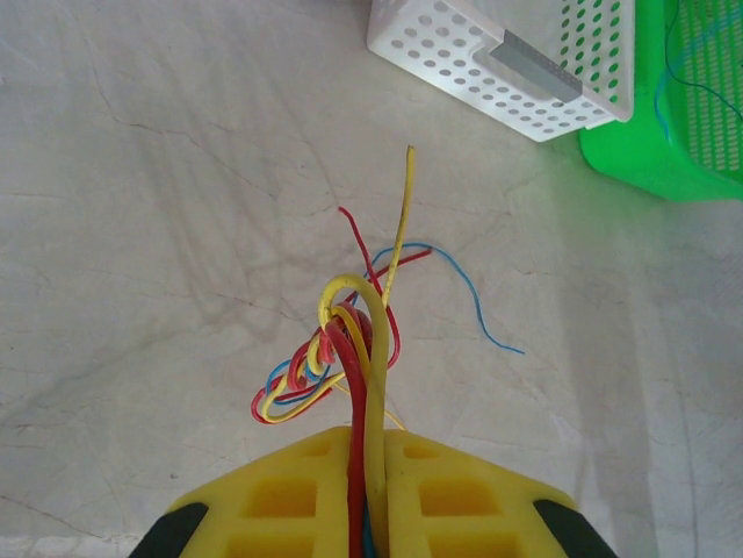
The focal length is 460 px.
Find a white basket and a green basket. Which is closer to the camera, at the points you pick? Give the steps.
White basket: pixel (519, 66), depth ≈ 30.0 cm
Green basket: pixel (679, 148), depth ≈ 35.8 cm
Compare the depths: 30.0 < 35.8
Answer: white basket
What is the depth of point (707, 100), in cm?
53.8
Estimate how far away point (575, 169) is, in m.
0.446
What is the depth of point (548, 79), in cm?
30.8
